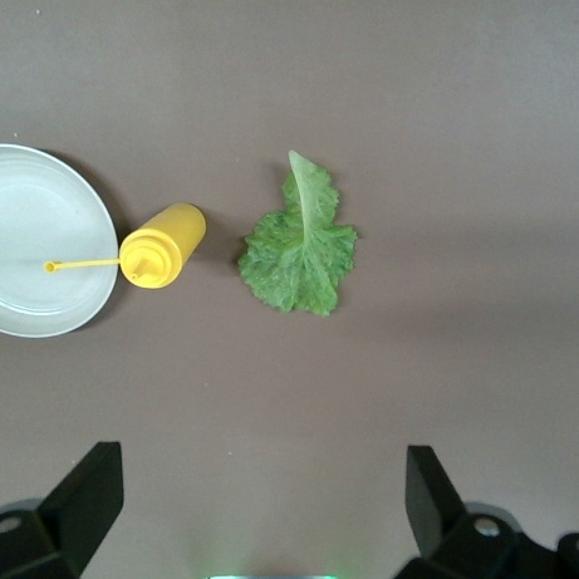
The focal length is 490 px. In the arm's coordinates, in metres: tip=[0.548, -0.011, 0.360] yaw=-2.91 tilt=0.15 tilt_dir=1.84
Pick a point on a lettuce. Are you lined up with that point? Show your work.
Lettuce: pixel (300, 244)
Where the gripper would land: (284, 249)
Offset right in the image ≈ 0.017 m
Offset up in the image ≈ 0.005 m
Image right, in the arm's axes = (cos(yaw), sin(yaw)) = (cos(-2.91), sin(-2.91)) = (-0.973, -0.230)
Image up, in the arm's axes = (-sin(yaw), cos(yaw)) = (0.230, -0.973)
Move = offset right * image right + offset up * image up = 0.017 * (-0.973, -0.230) + 0.005 * (0.230, -0.973) = (-0.015, -0.009) m
Target = tip + move = (0.548, -0.011) + (-0.015, -0.009) = (0.533, -0.020) m
Distance to move = sqrt((-0.015)^2 + (-0.009)^2) = 0.017 m
Lined up (within 0.02 m)? 0.017 < 0.02, so yes
